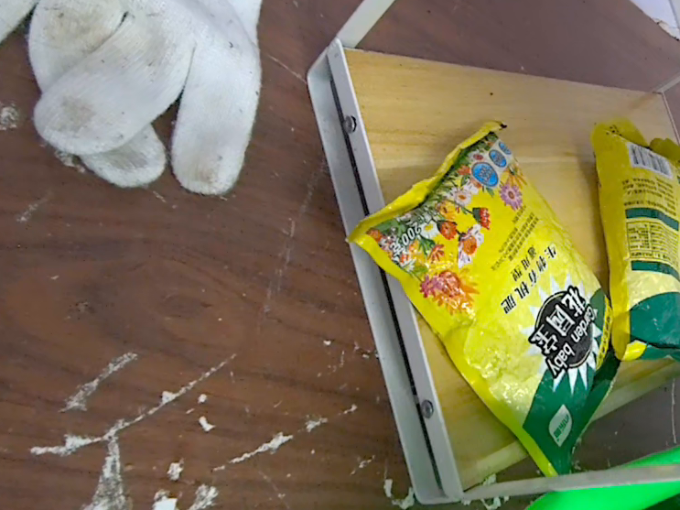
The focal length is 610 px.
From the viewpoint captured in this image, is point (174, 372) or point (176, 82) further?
point (176, 82)

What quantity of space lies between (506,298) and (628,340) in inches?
3.30

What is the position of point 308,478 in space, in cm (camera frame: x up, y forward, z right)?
(-8.6, 27.3, -1.0)

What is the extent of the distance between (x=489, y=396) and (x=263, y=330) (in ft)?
0.327

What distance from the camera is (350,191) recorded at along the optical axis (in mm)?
313

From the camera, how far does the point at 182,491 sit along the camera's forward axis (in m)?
0.253

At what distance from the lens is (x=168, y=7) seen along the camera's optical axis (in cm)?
28.4

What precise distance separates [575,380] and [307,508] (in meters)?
0.128

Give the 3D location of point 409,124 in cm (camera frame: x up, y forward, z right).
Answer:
(6.0, 30.8, 3.5)

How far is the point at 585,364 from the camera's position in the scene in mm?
285

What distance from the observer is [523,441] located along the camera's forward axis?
0.272m

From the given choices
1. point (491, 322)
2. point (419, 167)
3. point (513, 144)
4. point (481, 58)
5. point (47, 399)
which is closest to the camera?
point (47, 399)

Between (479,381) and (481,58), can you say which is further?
(481,58)

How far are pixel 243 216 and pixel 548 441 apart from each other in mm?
164

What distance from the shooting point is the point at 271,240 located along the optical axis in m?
0.298

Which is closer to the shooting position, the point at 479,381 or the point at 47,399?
the point at 47,399

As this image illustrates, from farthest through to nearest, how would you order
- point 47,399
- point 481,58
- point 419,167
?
point 481,58, point 419,167, point 47,399

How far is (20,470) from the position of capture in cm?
23.8

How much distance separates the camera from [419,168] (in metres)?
0.302

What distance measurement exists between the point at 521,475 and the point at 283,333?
12.5 cm

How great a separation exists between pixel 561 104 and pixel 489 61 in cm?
6.1

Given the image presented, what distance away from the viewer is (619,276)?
320 millimetres

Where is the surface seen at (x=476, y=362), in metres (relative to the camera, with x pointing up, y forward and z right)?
(-0.045, 0.270, 0.060)
